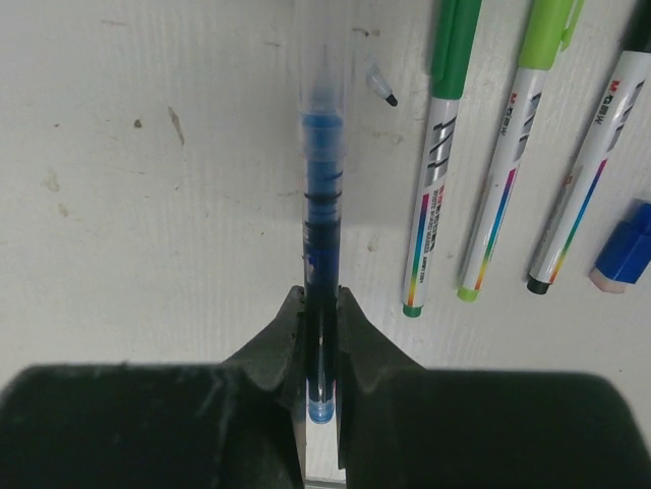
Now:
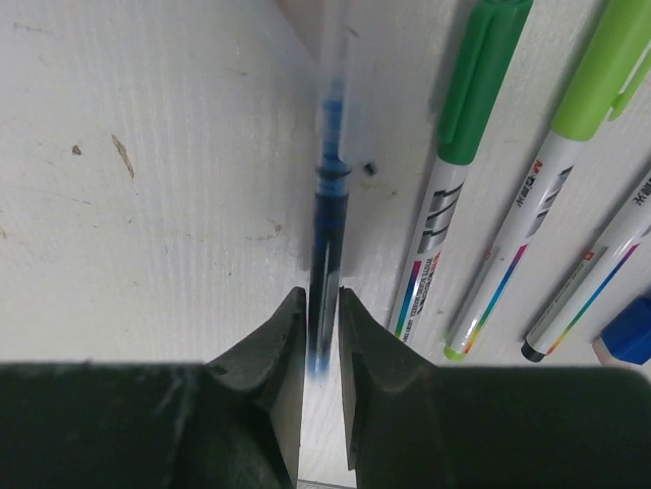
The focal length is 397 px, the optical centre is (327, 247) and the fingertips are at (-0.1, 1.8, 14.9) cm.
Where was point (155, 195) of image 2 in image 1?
[201, 160]
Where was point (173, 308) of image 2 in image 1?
[209, 277]
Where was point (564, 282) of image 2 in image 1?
[553, 209]
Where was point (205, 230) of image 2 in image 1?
[242, 191]
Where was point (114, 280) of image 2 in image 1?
[158, 251]
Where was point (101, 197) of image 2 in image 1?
[154, 166]
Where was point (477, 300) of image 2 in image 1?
[481, 230]
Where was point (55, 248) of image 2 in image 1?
[108, 222]
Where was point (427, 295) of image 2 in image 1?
[437, 230]
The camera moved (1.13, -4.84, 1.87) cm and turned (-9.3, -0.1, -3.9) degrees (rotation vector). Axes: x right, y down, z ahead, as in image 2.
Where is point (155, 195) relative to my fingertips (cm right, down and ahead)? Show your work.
Match in image 1: (201, 160)
Lens distortion: small
Without the rotation = (201, 160) rotated by (9.3, 0.1, 3.9) degrees = (204, 80)
Shift in y = 80 - 195 = -115 px
Pixels from centre = 80 - 247 = -167 px
Depth = (focal length * move down - pixels from centre * move ahead) / shift = (397 * (-4.84) - (-167) * 1.87) / (-115) = (-1921.48 - (-312.29)) / (-115) = -1609.19 / (-115) = 14.0 cm
Right of the camera = (x - centre x) * depth / focal length = (155 - 327) * 14.0 / 397 = -6.1 cm
Down from the camera = (y - centre y) * depth / focal length = (195 - 247) * 14.0 / 397 = -1.8 cm
Offset = (right, down, depth) - fingertips = (-6.1, -1.8, 14.0) - (-0.1, 1.8, 14.9) = (-6.0, -3.6, -0.9) cm
Between the fingers? no
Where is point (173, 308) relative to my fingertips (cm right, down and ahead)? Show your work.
Match in image 1: (209, 277)
Lens distortion: small
Without the rotation = (209, 277) rotated by (9.3, 0.1, 3.9) degrees = (210, 204)
Shift in y = 204 - 308 = -104 px
Pixels from centre = 204 - 247 = -43 px
Depth = (focal length * move down - pixels from centre * move ahead) / shift = (397 * (-4.84) - (-43) * 1.87) / (-104) = (-1921.48 - (-80.41)) / (-104) = -1841.07 / (-104) = 17.7 cm
Right of the camera = (x - centre x) * depth / focal length = (173 - 327) * 17.7 / 397 = -6.9 cm
Down from the camera = (y - centre y) * depth / focal length = (308 - 247) * 17.7 / 397 = 2.7 cm
Offset = (right, down, depth) - fingertips = (-6.9, 2.7, 17.7) - (-0.1, 1.8, 14.9) = (-6.8, 0.9, 2.8) cm
Between the fingers? no
